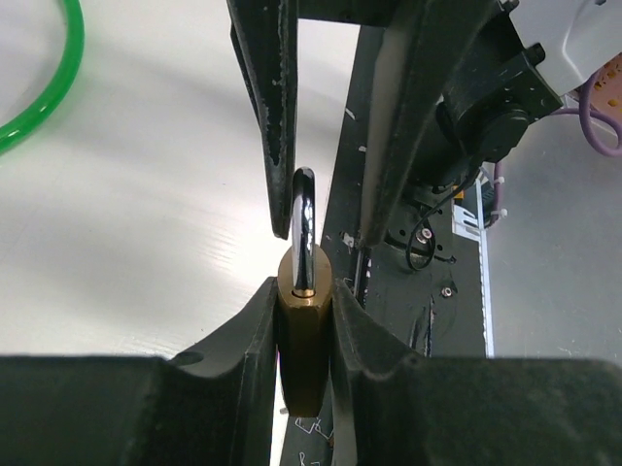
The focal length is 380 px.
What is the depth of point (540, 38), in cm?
24.1
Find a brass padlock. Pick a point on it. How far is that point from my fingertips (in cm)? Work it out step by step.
Where the fingertips would meet: pixel (303, 286), depth ~ 14.9 cm
Brass padlock: pixel (305, 272), depth ~ 10.8 cm
Ahead = object depth - fingertip depth = 10.8 - 14.9 = -4.1 cm
Right of the fingertips ~ 0.2 cm
Down from the fingertips ~ -0.9 cm
Distance = sqrt(ahead**2 + right**2 + down**2) = sqrt((-4.1)**2 + 0.2**2 + (-0.9)**2) = 4.2 cm
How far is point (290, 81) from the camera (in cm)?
9.0
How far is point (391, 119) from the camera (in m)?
0.095
